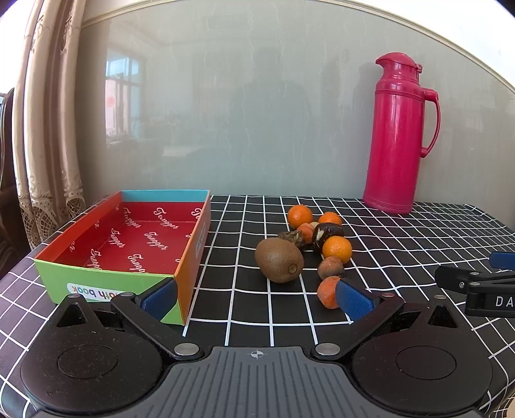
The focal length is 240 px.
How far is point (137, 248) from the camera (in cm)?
31.5
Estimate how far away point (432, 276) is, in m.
0.27
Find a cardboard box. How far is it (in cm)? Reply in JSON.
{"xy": [140, 238], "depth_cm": 34.3}
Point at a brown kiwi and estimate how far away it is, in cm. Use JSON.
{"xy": [279, 260], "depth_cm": 24.9}
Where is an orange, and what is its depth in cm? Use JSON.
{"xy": [337, 246], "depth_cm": 29.3}
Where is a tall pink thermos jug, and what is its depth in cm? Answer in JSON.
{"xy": [397, 150], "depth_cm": 45.7}
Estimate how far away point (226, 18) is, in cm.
43.2
